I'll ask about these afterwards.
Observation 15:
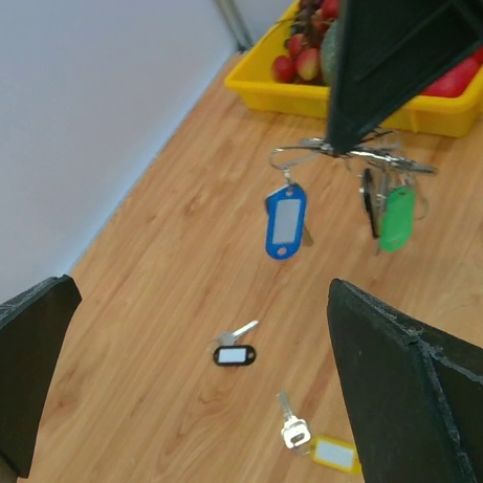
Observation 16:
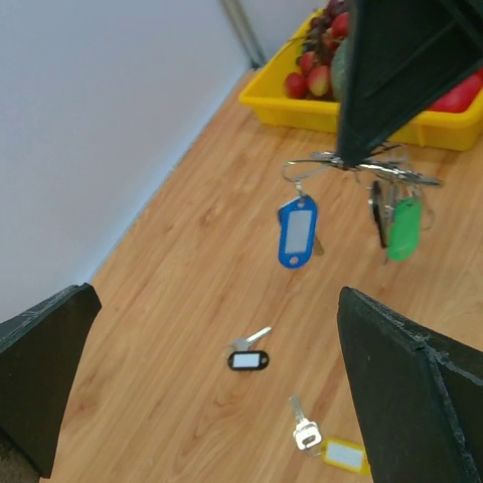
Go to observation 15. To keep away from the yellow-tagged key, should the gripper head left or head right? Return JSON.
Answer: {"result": "left"}
